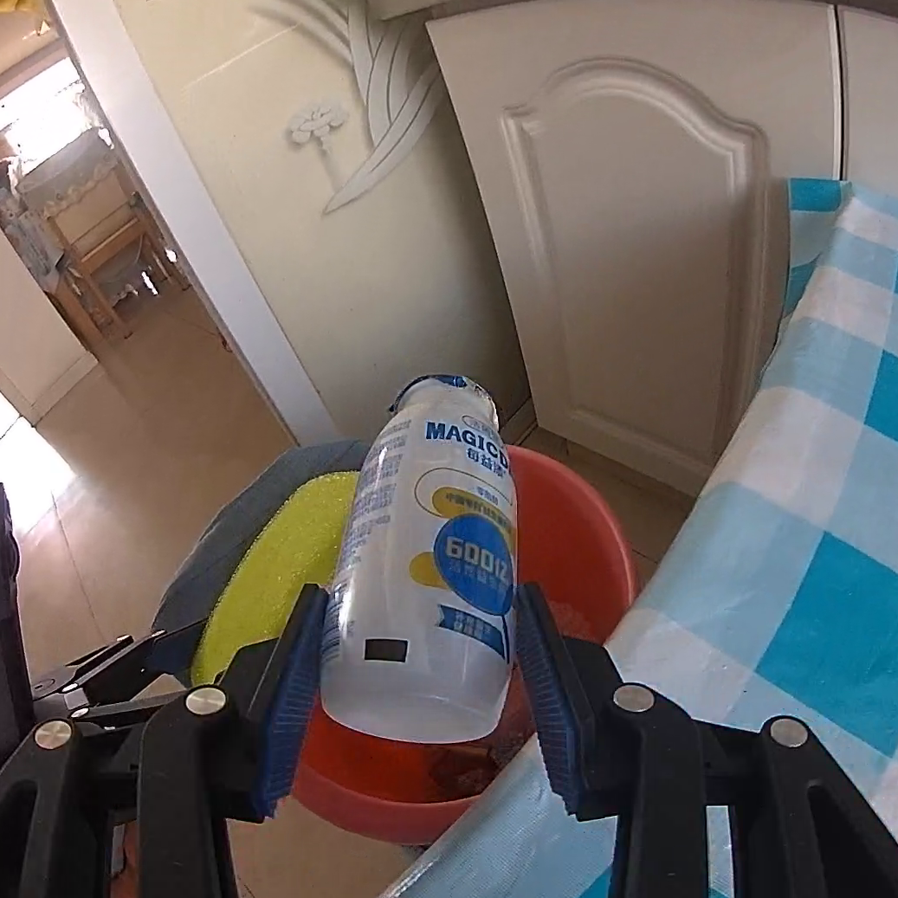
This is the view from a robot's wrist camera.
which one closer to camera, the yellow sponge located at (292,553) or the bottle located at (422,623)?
the bottle
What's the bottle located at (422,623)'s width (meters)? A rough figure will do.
approx. 0.04 meters
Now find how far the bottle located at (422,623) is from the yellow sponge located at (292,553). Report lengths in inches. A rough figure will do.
approx. 5 inches
